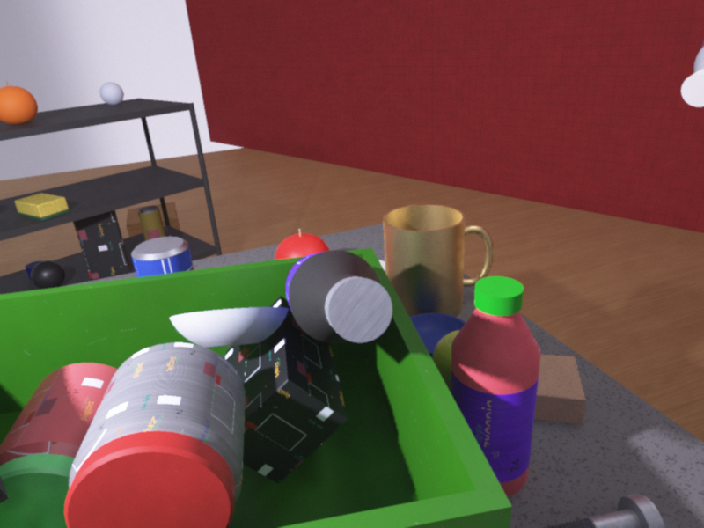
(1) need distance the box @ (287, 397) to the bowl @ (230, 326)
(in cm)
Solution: 6.5 cm
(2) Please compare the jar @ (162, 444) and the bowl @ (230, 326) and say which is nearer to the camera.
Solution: The jar
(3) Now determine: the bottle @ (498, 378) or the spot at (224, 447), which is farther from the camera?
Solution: The bottle @ (498, 378)
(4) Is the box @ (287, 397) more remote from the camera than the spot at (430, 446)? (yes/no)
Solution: Yes
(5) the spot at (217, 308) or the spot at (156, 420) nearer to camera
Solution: The spot at (156, 420)
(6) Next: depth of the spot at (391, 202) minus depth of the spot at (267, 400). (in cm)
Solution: 261.2 cm
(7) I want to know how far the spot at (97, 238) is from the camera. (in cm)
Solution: 124.0 cm
